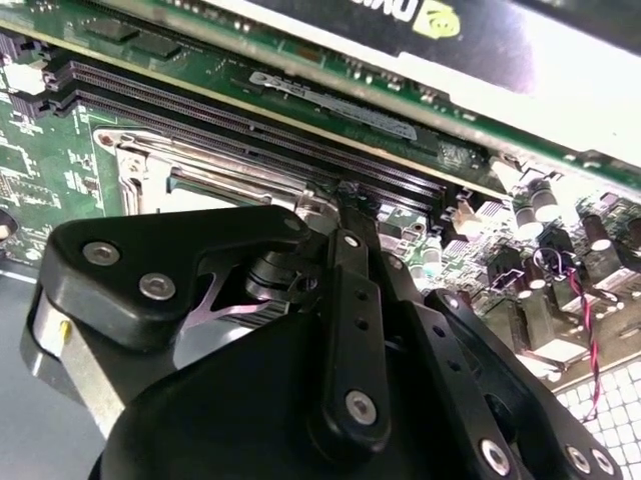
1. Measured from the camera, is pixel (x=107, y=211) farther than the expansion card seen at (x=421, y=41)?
Yep.
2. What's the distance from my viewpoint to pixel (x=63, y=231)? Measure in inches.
3 in.
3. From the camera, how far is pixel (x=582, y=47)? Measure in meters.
0.04 m.
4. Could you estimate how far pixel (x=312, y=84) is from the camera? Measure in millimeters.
116 mm.
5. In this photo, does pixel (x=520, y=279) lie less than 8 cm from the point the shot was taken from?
Nope.
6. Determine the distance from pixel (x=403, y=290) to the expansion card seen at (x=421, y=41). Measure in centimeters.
8 cm.
